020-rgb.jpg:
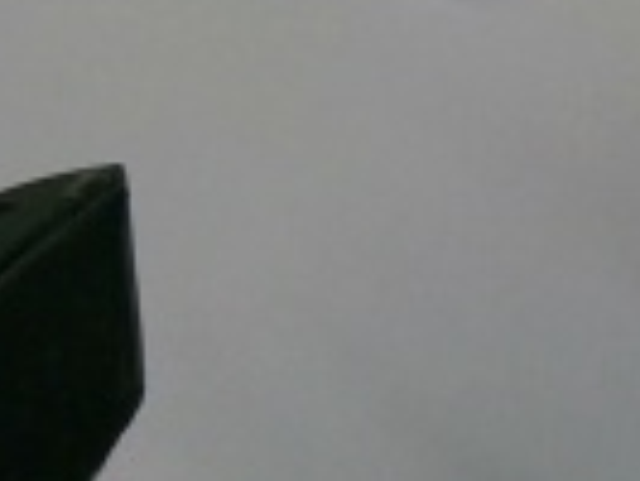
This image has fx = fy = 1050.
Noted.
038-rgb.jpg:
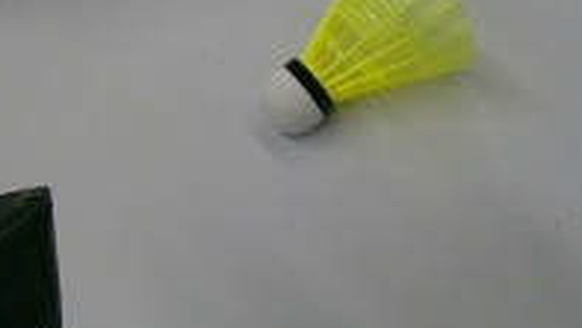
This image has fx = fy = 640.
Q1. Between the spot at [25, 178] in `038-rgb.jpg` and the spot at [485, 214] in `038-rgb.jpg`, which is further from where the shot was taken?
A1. the spot at [25, 178] in `038-rgb.jpg`

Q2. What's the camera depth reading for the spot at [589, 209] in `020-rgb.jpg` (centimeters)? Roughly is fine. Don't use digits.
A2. twenty centimetres

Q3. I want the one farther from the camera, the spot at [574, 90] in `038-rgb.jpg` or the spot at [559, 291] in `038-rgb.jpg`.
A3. the spot at [574, 90] in `038-rgb.jpg`

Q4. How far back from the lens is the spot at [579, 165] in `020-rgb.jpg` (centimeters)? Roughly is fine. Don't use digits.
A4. twenty-one centimetres

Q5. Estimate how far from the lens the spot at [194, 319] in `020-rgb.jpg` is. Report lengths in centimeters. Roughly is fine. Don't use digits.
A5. twenty-two centimetres

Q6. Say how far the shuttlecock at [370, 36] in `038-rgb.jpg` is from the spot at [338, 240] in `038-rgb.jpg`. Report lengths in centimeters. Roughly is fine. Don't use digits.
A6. eight centimetres

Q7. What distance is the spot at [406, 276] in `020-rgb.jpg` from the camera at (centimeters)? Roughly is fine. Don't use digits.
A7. twenty-one centimetres

